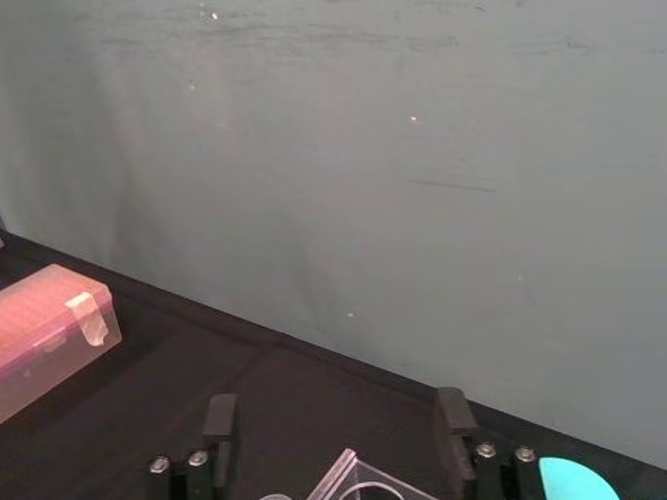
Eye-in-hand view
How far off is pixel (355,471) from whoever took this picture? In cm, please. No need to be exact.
Around 34 cm.
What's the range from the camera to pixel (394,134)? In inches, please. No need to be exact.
Estimated at 28 in.
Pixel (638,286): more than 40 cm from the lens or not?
yes
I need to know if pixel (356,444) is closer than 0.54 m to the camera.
yes
